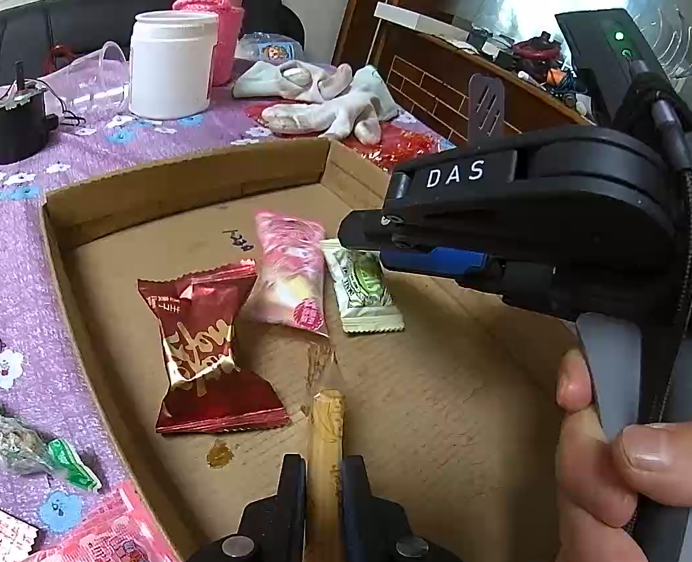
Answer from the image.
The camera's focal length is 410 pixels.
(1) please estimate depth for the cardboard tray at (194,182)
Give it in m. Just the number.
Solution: 0.240
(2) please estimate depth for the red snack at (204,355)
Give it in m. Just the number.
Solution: 0.144
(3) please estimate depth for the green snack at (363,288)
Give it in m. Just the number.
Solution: 0.204
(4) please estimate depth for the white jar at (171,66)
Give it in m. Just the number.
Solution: 0.319
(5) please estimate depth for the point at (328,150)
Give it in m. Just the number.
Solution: 0.301
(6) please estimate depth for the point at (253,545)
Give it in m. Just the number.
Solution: 0.069
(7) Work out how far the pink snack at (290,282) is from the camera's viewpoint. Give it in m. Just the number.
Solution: 0.194
